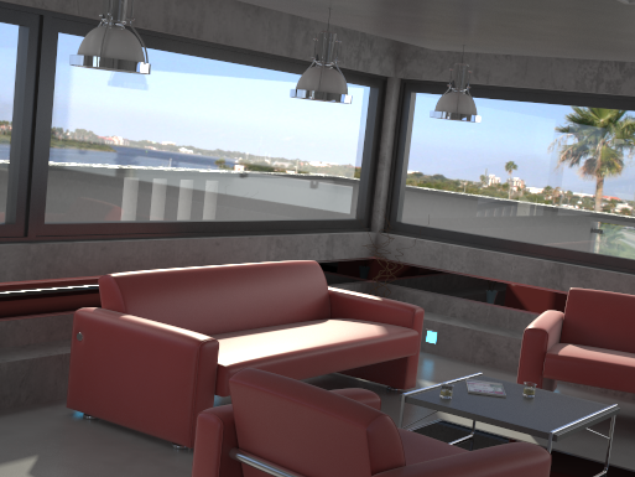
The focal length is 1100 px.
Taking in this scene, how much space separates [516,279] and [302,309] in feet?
8.23

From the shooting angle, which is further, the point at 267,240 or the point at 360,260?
the point at 360,260

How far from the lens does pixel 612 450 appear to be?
7254mm

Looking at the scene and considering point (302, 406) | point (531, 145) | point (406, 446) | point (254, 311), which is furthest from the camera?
point (531, 145)

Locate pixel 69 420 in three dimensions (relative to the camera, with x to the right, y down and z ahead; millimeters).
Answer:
(-1499, 1103, 6650)

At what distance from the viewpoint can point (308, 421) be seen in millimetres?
4280

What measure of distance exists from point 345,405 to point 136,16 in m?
4.29

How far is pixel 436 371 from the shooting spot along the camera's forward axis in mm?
9184

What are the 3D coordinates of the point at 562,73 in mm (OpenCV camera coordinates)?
(2132, -1430, 9552)

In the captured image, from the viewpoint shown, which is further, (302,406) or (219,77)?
(219,77)

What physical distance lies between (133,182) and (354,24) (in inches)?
77.6

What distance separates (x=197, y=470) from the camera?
15.5ft

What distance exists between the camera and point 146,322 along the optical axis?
6.45 m

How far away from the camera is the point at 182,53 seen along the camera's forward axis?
8.27 metres

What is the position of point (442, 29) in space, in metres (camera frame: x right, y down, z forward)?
(0.83, -1.38, 7.28)

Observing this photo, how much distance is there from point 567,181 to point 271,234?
268 cm

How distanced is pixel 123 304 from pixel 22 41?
1.81 m

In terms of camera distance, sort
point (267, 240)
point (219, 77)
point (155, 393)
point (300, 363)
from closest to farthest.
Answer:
point (155, 393), point (300, 363), point (219, 77), point (267, 240)

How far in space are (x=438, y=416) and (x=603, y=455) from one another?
1.17 m

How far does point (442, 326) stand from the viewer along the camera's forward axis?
9842 millimetres

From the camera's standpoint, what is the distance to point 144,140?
26.5ft

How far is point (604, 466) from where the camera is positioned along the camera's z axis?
6.86 meters

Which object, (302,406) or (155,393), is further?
(155,393)
